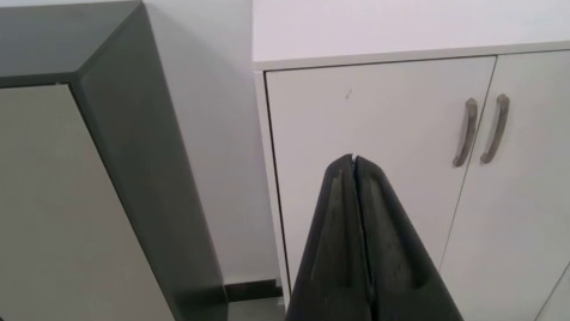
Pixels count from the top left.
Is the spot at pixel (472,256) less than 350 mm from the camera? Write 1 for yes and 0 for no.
0

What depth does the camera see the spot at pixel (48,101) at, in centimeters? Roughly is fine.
44 cm.

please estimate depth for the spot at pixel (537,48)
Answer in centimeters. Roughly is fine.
46 cm.

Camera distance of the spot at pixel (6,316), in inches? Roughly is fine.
26 in.

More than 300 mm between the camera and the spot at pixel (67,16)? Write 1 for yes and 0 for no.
1

